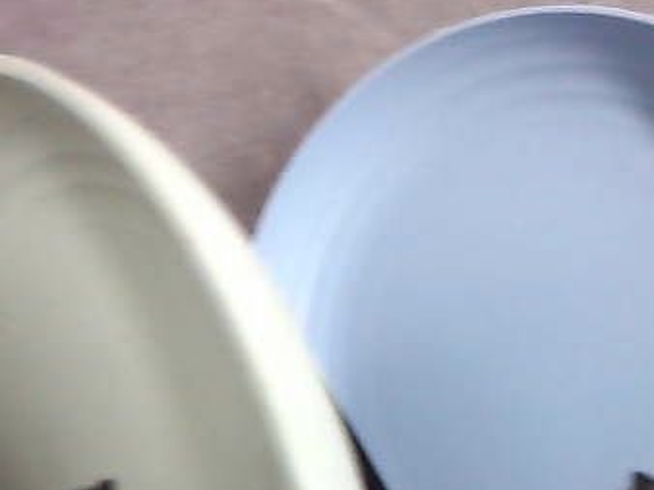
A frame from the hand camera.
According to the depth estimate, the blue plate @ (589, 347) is 9.3 inches from the camera.
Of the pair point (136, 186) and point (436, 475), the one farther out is point (436, 475).
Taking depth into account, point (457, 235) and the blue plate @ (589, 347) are 2.1 inches apart.
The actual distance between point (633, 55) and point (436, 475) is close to 5.1 inches.
